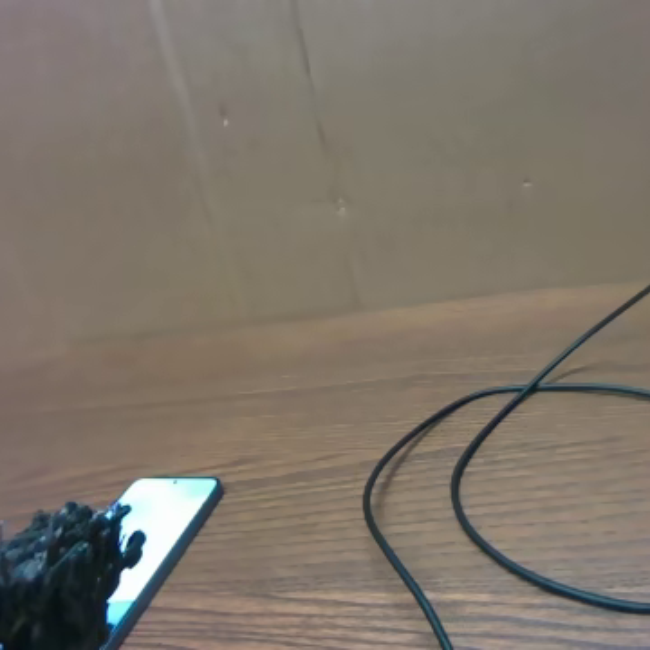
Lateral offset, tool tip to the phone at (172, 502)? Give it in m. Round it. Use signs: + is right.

-0.16

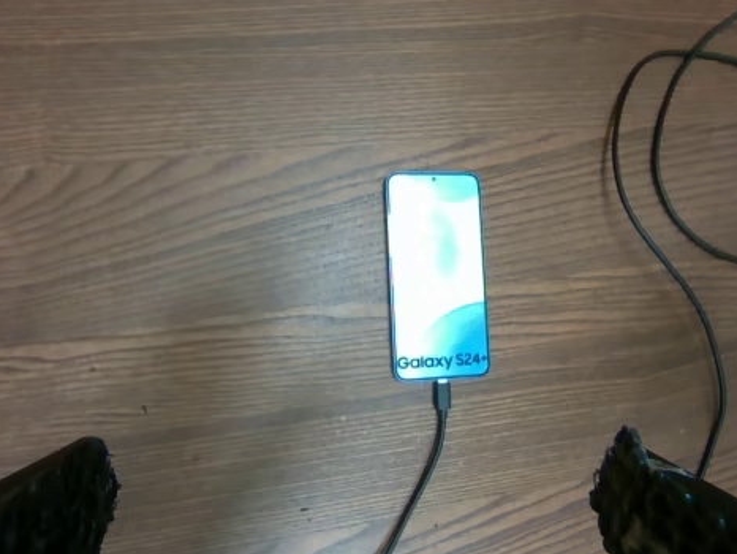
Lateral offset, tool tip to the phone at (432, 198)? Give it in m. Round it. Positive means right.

0.05

